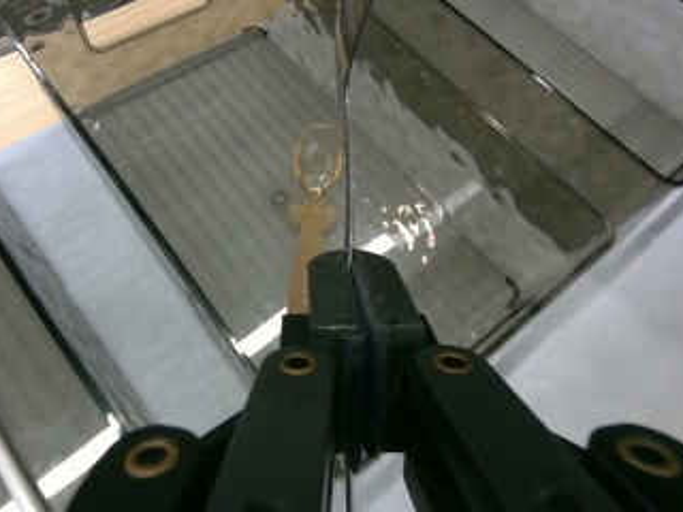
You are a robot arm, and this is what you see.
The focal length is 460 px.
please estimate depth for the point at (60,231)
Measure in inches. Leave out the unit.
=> 9.6
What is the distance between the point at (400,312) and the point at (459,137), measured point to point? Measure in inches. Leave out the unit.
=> 6.8
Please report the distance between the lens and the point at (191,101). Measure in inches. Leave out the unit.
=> 11.4
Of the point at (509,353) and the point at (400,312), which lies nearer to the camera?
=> point at (400,312)
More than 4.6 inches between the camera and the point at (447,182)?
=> yep
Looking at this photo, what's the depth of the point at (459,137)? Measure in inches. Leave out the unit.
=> 9.2
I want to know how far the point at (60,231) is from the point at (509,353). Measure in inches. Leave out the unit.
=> 9.8
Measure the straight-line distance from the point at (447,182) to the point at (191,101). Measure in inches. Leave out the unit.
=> 6.6
